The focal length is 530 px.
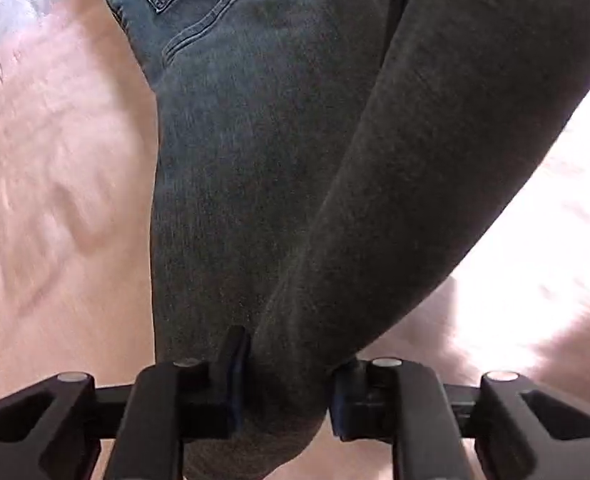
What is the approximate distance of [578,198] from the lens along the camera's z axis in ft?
0.665

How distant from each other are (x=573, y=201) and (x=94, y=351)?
29.4 centimetres

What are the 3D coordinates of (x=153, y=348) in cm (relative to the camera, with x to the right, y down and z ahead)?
(-8.5, 6.6, 31.1)

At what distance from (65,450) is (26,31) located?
0.589m

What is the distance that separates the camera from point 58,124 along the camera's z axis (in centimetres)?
43.4

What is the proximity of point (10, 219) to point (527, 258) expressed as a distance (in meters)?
0.414

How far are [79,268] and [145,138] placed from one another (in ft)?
0.346

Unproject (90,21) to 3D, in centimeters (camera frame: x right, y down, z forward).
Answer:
(-19.6, -20.8, 45.8)

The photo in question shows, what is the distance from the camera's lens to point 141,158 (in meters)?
0.369

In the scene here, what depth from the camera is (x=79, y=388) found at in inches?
3.56

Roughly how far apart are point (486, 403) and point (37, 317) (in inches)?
14.38

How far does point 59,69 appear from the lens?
1.510 feet

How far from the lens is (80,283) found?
0.358 meters

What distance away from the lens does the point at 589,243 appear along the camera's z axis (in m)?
0.197

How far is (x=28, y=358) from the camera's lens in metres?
0.365

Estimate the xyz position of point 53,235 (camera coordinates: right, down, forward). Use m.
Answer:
(-0.188, -0.002, 0.389)

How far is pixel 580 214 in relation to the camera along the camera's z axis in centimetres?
20.1
